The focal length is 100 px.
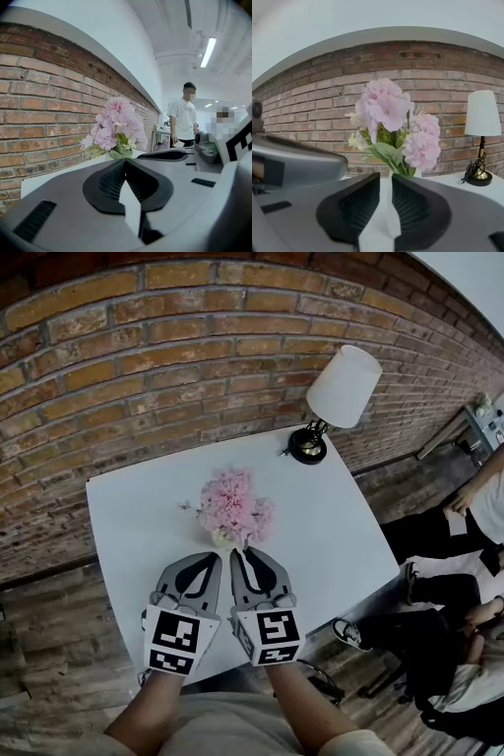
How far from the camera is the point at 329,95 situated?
518 millimetres

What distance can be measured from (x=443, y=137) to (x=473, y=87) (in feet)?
1.09

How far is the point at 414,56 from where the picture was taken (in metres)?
0.44

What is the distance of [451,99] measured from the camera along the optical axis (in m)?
0.41

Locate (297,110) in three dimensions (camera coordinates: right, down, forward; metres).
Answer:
(-0.509, -0.094, 0.559)

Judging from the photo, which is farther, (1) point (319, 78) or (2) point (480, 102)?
(1) point (319, 78)

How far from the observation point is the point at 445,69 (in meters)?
0.41

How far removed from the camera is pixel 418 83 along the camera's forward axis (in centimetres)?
44.1

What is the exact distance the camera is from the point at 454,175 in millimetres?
391

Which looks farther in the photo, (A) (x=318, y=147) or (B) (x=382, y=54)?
(A) (x=318, y=147)

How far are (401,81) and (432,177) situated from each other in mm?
492

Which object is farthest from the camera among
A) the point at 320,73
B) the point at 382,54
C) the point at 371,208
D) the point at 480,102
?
the point at 320,73

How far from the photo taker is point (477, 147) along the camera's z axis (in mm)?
389

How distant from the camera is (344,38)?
1.245 feet

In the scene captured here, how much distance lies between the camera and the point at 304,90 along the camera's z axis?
0.55 m

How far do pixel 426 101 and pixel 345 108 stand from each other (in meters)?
0.39

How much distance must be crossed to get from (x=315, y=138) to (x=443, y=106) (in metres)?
0.70

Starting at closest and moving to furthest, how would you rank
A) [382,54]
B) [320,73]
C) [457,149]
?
1. [457,149]
2. [382,54]
3. [320,73]

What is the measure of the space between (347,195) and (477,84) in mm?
706

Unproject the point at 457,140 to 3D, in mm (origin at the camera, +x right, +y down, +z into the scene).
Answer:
(391, 73, 411)

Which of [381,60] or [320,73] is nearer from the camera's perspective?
[381,60]

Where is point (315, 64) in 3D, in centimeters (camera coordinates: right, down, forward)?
(-39.5, -38.0, 53.5)

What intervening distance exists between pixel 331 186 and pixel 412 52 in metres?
0.60
